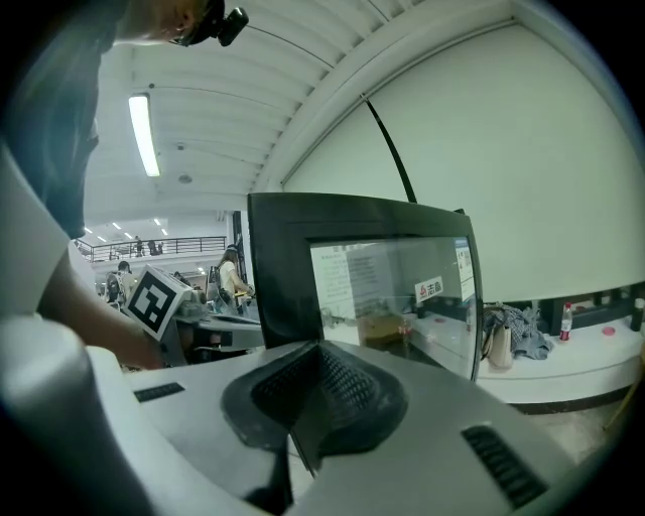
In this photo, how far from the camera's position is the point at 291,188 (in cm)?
204.6

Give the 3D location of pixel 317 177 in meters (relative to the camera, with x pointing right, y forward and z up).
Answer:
(-0.053, 1.618, 0.940)

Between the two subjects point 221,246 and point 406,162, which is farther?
point 221,246

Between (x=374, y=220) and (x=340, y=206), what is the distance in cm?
3.2

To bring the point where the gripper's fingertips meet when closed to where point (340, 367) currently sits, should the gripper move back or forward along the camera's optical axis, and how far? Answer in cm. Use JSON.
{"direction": "back", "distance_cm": 2.8}

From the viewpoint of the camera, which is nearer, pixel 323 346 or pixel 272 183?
pixel 323 346

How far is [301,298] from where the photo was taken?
10.8cm

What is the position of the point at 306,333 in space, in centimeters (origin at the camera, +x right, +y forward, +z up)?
(-1.2, 10.5, -5.4)

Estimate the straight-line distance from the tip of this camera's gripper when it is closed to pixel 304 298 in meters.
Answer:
0.03

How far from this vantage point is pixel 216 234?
5314 mm

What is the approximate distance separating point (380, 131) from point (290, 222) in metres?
1.47

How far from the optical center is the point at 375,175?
1.11 metres

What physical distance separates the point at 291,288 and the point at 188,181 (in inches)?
96.42

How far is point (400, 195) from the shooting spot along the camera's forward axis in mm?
981

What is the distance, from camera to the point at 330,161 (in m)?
1.46

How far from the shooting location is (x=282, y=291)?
106 mm

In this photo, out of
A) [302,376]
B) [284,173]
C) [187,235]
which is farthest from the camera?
[187,235]

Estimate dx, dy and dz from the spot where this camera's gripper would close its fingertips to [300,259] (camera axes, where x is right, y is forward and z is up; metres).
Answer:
(-0.009, 0.004, 0.053)

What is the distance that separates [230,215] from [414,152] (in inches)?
247.33

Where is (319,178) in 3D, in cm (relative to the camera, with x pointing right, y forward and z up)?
(-3.0, 159.7, 91.5)

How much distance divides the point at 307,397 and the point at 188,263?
688.4 centimetres

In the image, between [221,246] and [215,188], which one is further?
[221,246]

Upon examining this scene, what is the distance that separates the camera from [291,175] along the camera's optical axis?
203.6 centimetres

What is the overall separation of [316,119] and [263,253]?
1.89m

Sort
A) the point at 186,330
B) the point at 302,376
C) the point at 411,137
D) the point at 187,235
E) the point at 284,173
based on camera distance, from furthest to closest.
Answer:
the point at 187,235 → the point at 284,173 → the point at 411,137 → the point at 186,330 → the point at 302,376

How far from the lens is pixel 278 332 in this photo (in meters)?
0.10

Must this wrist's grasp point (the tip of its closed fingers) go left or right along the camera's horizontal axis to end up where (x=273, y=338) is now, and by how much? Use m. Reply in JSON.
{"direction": "left", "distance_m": 0.028}
